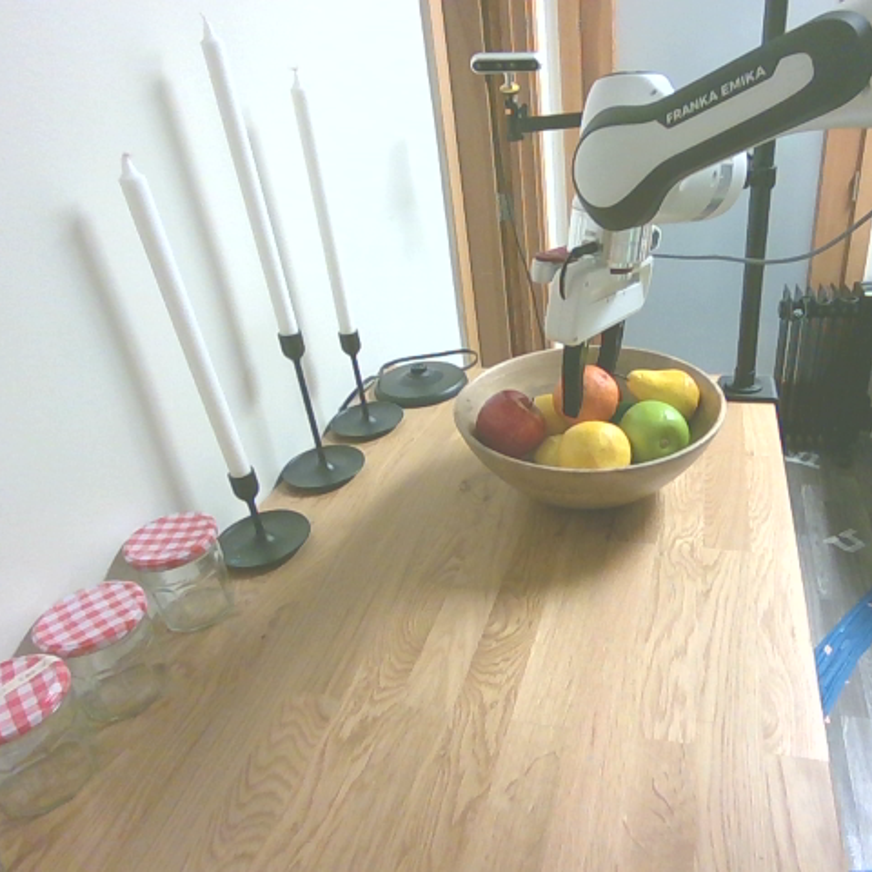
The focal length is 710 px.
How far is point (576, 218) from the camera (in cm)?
73.2
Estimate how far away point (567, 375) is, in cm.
78.2
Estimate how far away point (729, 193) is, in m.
0.653
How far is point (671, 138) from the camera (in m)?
0.550
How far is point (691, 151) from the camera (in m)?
0.542
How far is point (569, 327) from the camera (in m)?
0.710
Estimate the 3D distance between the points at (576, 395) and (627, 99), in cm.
30.0
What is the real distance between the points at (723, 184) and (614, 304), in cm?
18.6
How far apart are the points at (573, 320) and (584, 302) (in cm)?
2.2
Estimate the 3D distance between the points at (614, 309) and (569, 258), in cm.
11.8
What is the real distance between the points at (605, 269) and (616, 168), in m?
0.166
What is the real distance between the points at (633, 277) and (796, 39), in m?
0.353
